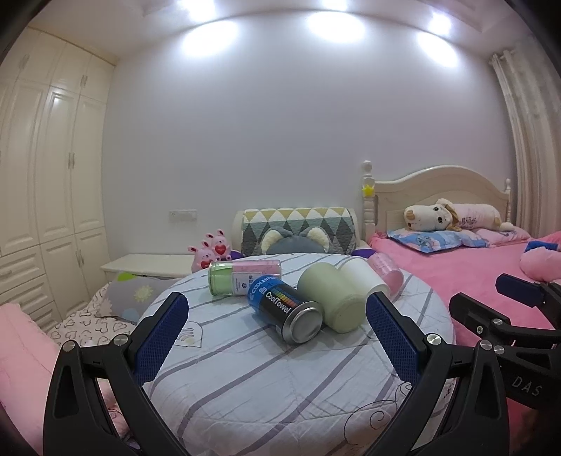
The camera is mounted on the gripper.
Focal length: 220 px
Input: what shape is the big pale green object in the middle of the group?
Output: rounded cylinder
Input: quick q: point (393, 87) under 800 mm from the cam? Return JSON.
Output: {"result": false}
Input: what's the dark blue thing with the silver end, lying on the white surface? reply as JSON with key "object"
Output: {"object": "can"}
Input: distance from camera to point (401, 209)? In mm, please. Return JSON.
Output: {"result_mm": 1293}
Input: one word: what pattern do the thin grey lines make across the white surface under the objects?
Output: stripes
Input: Looking at this photo, what's the depth of the can at (286, 308)? In mm, please. Return JSON.
Output: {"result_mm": 248}
Input: Depth to point (367, 339), please. In mm, please. Return JSON.
Output: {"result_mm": 241}
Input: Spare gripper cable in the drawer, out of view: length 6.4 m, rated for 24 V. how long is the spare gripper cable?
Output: 6.4 m
